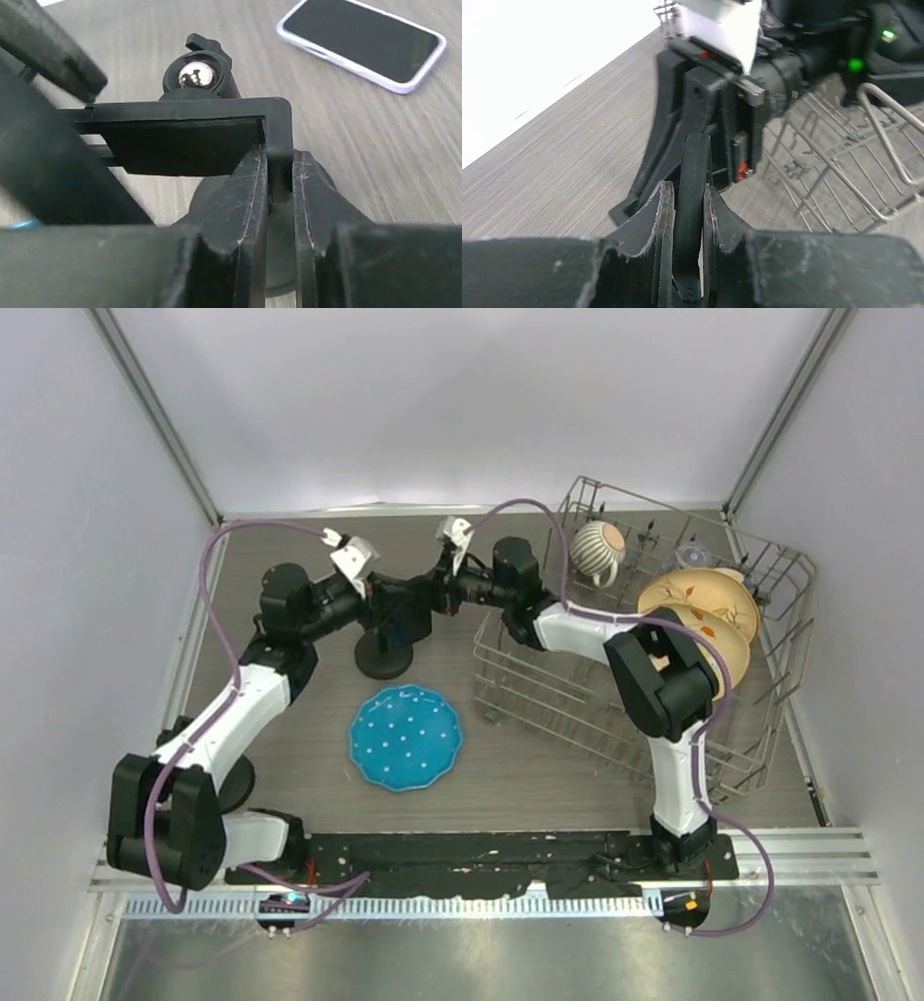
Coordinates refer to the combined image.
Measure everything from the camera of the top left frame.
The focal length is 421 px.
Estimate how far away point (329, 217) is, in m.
0.09
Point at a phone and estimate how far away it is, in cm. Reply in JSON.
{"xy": [363, 39], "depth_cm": 39.3}
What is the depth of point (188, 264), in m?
0.04
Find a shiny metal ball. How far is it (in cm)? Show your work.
Location: (195, 74)
Edges: (180, 73), (215, 75)
Size in the image = √((215 − 180)² + (75 − 73)²) = 35 px
Real size ≈ 1.4 cm
Depth = focal length × real size / size in the image = 421 × 1.4 / 35 = 16.8 cm
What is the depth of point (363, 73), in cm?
37.3
